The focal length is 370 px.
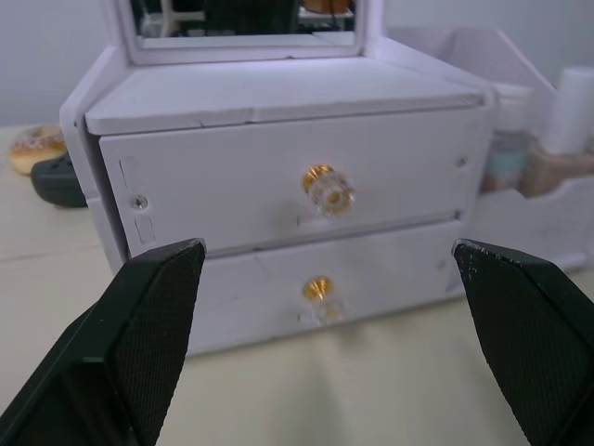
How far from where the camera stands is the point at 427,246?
7.17 inches

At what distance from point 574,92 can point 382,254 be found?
143 millimetres

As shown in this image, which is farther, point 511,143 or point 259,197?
point 511,143

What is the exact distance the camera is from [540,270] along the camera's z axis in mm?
72

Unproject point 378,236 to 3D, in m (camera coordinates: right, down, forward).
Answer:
(0.038, 0.008, 0.171)

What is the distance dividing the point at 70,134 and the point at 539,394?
14.5 cm

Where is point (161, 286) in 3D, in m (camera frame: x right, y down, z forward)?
(-0.027, 0.013, 0.072)

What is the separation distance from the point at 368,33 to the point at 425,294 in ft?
0.568

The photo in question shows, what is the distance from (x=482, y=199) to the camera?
19.1 centimetres

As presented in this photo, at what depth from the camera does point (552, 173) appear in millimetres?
212

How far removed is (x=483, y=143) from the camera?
16.2 cm

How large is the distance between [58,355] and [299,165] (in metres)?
0.106

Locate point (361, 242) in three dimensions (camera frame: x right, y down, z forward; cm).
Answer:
(3.0, 1.0, 17.1)

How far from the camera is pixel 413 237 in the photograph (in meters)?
0.177

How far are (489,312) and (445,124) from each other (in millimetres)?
95

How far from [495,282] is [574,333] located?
0.075 ft

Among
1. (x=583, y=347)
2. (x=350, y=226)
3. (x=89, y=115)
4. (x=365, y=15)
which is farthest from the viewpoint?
(x=365, y=15)

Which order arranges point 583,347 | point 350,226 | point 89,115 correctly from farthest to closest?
point 350,226
point 89,115
point 583,347

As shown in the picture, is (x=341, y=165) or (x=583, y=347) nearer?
(x=583, y=347)

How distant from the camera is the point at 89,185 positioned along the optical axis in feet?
0.424

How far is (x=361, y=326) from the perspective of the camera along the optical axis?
19.9 cm

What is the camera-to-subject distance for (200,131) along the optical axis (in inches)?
5.16

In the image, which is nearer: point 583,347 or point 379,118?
point 583,347
